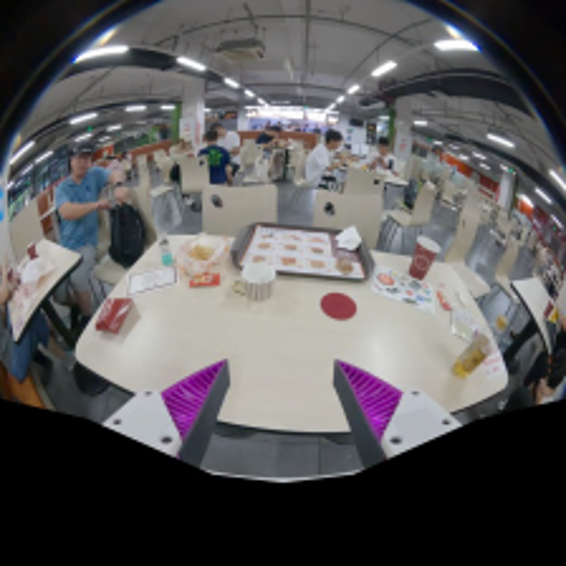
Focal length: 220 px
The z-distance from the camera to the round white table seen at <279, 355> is 417 mm.
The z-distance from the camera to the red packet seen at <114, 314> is 404 mm.
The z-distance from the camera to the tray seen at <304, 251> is 701 mm.
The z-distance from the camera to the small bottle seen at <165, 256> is 603 mm.
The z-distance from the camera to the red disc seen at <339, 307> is 528 mm.
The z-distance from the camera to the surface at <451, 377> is 358 mm.
